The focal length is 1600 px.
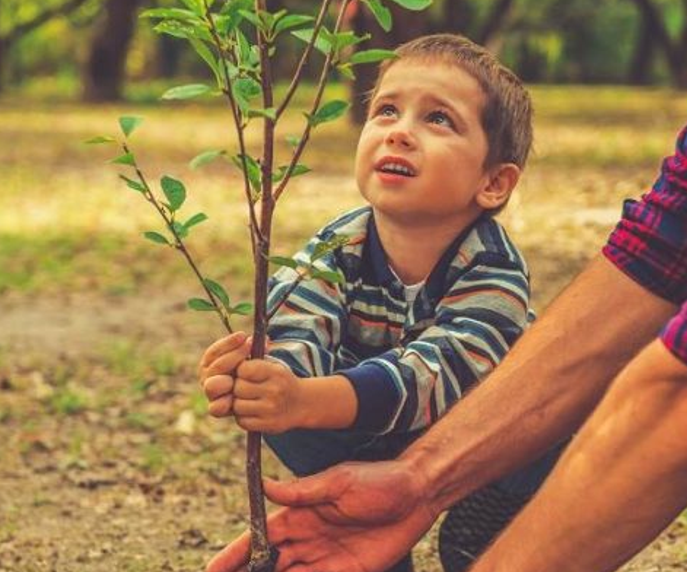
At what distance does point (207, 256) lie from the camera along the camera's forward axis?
8995 mm

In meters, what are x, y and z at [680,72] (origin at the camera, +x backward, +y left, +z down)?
(-36.38, -7.68, -4.87)

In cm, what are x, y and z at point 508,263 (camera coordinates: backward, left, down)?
(-306, -32, -4)

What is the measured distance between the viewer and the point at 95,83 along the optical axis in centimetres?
2748

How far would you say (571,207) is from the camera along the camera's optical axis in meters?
11.1

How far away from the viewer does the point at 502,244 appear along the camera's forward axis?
122 inches

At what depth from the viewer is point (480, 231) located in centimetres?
312

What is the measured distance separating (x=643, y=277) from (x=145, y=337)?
4303 millimetres

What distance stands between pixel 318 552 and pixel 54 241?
23.2 feet

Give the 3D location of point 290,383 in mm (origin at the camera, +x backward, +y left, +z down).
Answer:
(-2602, 85, 157)

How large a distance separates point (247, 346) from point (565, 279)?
17.9 feet

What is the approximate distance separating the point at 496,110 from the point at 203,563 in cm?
132

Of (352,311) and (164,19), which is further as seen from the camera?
(352,311)

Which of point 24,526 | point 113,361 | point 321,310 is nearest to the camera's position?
point 321,310

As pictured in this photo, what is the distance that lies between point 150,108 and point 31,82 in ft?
54.1

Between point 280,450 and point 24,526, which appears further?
point 24,526

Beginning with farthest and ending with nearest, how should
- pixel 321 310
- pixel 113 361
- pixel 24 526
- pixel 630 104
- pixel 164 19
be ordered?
pixel 630 104
pixel 113 361
pixel 24 526
pixel 321 310
pixel 164 19

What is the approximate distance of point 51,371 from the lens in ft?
20.2

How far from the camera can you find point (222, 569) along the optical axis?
2745 millimetres

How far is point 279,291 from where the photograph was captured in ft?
9.91

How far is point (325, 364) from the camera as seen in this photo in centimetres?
295

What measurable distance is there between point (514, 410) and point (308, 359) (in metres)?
0.39

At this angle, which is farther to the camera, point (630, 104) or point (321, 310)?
point (630, 104)
